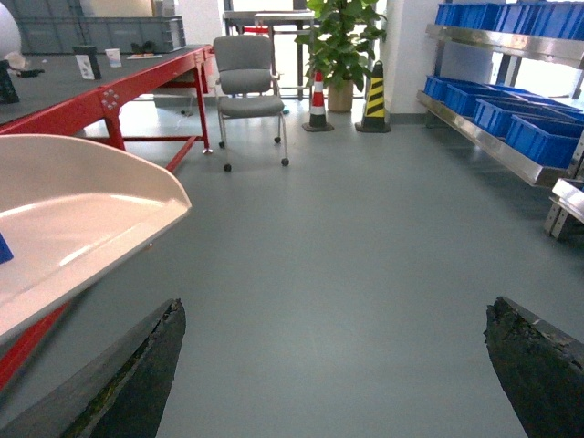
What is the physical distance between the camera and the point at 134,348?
0.077 metres

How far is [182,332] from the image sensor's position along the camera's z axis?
0.100 meters

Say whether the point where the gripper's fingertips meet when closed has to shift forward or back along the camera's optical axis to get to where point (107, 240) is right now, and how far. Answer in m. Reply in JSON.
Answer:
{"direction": "forward", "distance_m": 0.182}

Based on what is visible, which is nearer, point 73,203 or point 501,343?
point 501,343

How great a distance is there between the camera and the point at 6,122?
0.977m

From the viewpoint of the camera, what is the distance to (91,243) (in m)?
0.281

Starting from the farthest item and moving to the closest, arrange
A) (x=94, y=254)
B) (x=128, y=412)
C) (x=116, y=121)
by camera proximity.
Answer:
1. (x=116, y=121)
2. (x=94, y=254)
3. (x=128, y=412)

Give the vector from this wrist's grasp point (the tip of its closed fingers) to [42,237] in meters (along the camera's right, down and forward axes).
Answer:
(-0.210, -0.014, 0.183)

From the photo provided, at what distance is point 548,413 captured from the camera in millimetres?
76

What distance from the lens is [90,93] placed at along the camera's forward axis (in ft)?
4.306

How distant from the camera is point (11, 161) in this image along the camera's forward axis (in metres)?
0.304

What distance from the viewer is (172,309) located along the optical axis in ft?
0.299

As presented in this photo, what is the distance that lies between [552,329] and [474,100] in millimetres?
2798

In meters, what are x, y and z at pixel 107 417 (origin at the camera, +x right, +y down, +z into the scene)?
(-0.035, 0.035, 0.067)

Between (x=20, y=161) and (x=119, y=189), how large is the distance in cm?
8.1

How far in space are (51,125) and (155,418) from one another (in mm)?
1294

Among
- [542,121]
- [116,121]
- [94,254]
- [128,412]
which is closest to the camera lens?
[128,412]

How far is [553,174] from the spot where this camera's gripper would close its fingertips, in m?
2.032

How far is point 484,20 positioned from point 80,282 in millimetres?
2731

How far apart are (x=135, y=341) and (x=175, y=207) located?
0.237 m

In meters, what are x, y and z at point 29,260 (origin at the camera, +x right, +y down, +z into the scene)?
(-0.197, 0.025, 0.266)

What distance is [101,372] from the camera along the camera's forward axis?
2.78 inches

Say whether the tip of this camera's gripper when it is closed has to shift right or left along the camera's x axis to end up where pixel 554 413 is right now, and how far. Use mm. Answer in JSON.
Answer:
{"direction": "right", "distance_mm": 44}

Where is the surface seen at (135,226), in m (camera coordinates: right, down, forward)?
(-0.124, 0.000, 0.276)

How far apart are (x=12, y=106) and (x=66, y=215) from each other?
1131mm

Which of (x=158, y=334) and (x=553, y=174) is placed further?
(x=553, y=174)

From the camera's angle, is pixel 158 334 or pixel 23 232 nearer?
pixel 158 334
